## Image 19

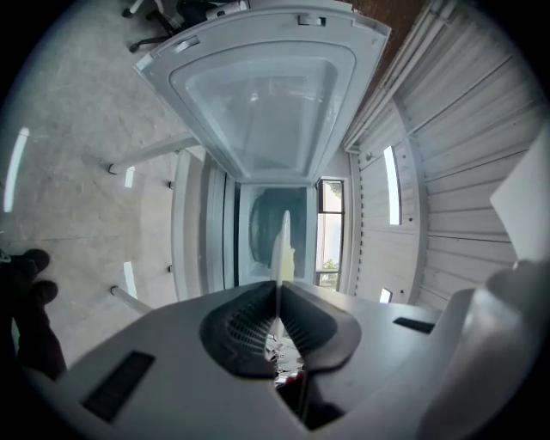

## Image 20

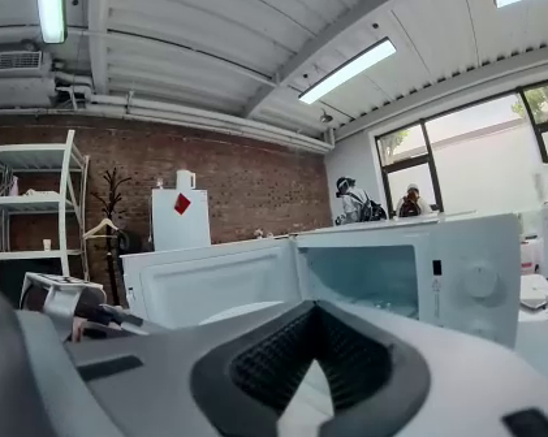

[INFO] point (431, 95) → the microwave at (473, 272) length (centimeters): 312
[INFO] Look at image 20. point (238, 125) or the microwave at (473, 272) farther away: point (238, 125)
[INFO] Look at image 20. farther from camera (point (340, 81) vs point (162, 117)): point (162, 117)
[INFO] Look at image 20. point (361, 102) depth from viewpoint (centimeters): 243
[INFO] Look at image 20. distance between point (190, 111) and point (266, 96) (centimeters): 88
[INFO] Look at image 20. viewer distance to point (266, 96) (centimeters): 210
